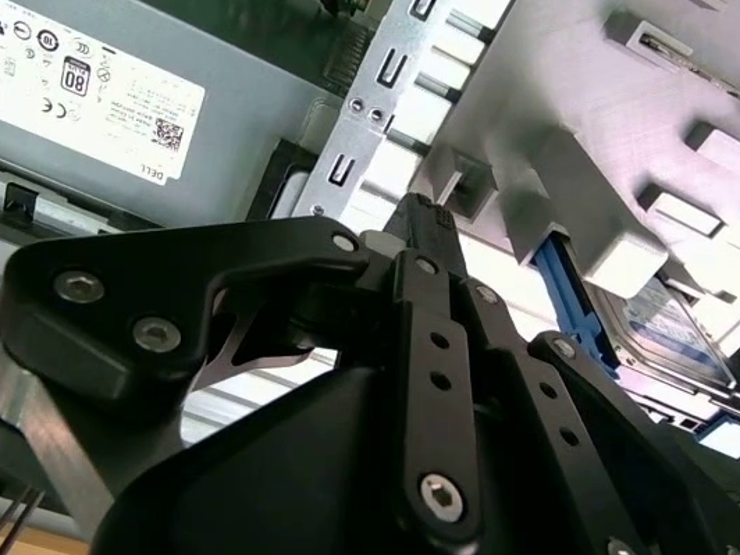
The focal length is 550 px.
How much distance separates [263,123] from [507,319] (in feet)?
0.385

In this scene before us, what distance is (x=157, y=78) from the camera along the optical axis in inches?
7.30

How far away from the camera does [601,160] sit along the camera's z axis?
0.352m

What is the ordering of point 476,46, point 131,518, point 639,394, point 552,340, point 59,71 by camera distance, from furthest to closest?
point 476,46
point 639,394
point 59,71
point 552,340
point 131,518

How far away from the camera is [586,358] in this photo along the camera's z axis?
0.121 metres

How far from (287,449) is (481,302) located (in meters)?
0.065

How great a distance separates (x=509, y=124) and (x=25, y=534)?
3.051 feet

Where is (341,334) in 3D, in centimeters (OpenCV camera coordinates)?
(-0.6, 1.2, 11.3)

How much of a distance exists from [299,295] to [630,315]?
0.241 metres

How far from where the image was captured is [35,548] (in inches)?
33.22

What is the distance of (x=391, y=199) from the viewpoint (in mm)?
381

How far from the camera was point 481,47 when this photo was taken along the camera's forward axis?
322 mm

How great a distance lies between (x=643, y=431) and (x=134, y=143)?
184mm

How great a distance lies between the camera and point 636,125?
33.8 centimetres

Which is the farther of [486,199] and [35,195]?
[486,199]

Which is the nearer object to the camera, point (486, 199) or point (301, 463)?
point (301, 463)

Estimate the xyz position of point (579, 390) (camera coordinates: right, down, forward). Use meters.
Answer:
(0.042, 0.023, 0.110)

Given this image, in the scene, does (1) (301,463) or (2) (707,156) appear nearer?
(1) (301,463)

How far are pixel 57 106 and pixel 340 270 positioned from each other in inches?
5.71

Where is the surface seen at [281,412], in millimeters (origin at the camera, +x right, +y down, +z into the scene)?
(-12, 18, 76)

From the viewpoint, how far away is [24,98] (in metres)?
0.191

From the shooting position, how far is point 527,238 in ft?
1.166

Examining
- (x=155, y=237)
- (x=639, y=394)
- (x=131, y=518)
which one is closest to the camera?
(x=131, y=518)
